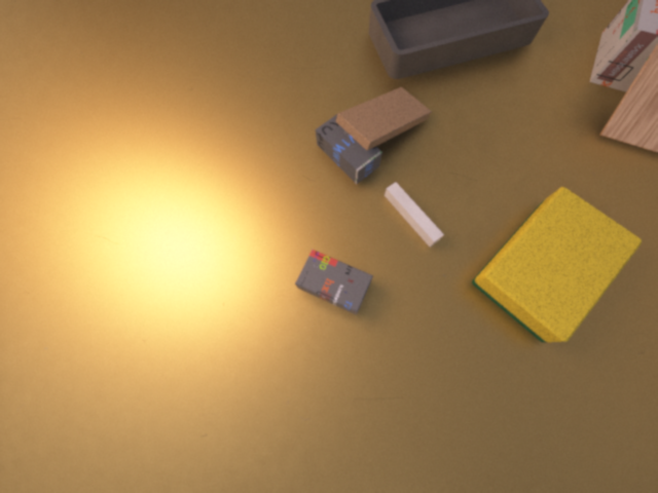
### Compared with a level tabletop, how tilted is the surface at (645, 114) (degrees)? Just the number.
41

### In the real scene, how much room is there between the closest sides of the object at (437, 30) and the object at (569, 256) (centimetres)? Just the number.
18.5

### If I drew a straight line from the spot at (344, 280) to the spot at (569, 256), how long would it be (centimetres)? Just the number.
18.0

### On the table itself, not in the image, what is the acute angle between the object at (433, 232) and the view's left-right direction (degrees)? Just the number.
55

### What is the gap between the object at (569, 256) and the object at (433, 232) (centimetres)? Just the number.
4.4

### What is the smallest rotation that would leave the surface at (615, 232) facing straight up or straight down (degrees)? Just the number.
0

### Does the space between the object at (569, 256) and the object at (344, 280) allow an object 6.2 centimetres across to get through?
yep

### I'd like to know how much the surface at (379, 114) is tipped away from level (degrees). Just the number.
17

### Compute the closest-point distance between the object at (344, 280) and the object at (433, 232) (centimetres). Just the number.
6.3

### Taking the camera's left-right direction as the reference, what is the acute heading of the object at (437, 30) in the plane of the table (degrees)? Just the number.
16

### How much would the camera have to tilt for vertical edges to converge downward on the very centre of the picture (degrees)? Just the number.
19

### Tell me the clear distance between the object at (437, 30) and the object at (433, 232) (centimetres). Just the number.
14.1

